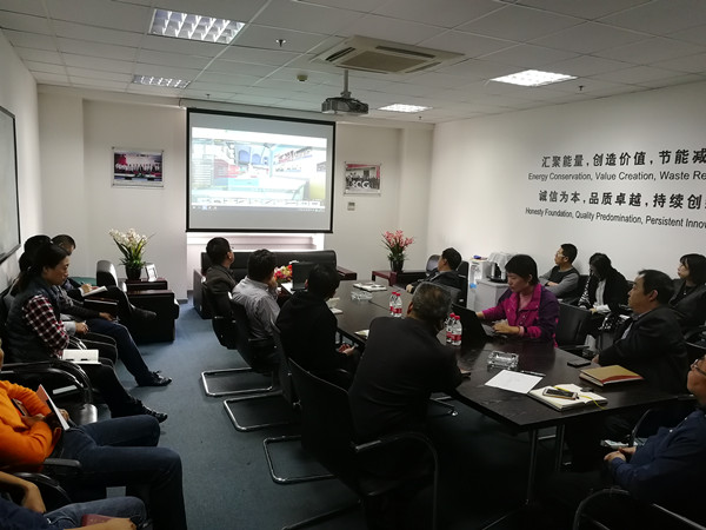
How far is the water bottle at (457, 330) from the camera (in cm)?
338.8
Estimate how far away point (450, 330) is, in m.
3.179
